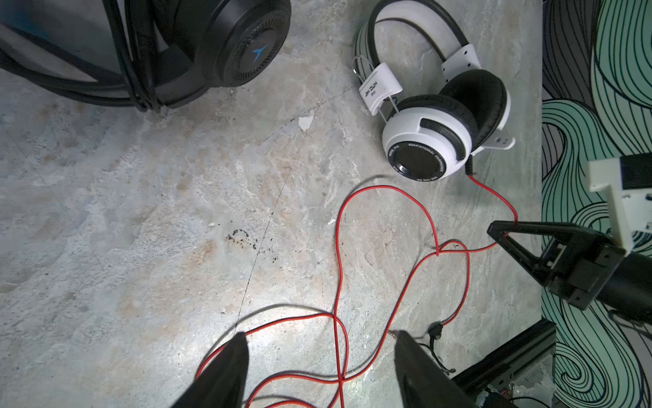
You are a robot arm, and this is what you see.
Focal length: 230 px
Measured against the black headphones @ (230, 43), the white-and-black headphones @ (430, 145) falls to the right in the image.
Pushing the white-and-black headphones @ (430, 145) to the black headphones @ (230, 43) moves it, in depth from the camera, closer
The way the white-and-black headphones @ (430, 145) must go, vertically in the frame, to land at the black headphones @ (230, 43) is up.
